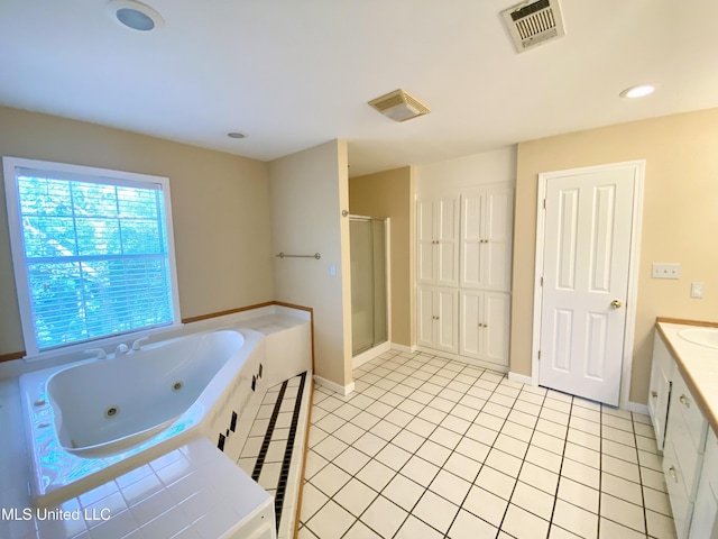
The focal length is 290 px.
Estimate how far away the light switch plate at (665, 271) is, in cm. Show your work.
Opposite edges: (651, 270), (680, 271)
Physical size ≈ 20.7 cm
Size in the image = √((680 − 651)² + (271 − 270)²) = 29 px
Depth = focal length × physical size / size in the image = 290 × 20.7 / 29 = 207.0 cm
